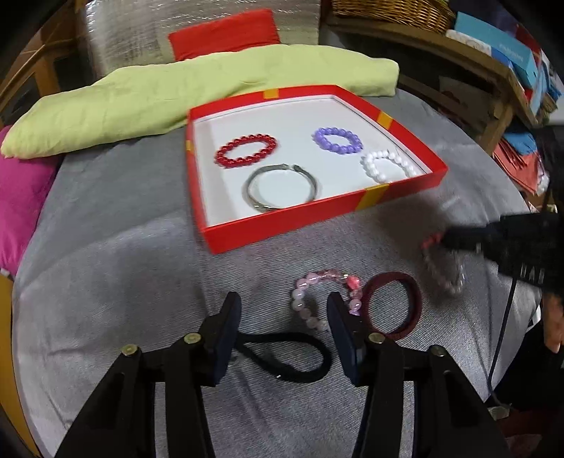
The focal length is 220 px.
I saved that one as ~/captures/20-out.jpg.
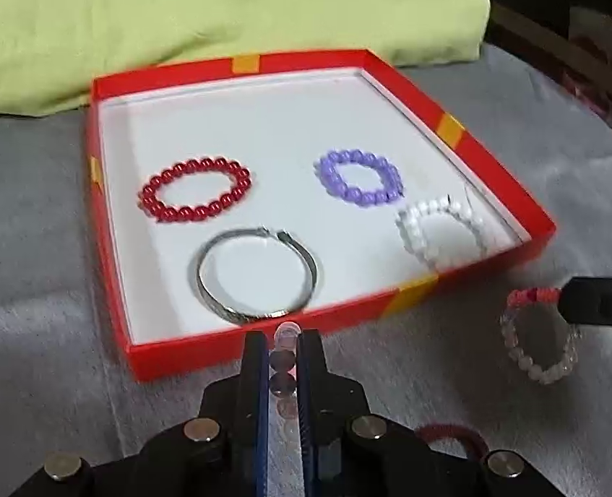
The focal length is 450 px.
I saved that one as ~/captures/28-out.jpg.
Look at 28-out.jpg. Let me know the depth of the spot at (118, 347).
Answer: 199 mm
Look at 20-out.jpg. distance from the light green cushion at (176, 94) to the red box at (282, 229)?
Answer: 300 mm
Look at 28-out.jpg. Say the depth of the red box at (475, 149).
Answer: 317 mm
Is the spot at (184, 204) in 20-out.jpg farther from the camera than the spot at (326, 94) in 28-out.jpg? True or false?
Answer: False
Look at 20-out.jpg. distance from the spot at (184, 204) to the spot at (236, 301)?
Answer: 133 mm
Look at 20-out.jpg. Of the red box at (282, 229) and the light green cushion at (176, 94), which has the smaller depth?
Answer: The red box
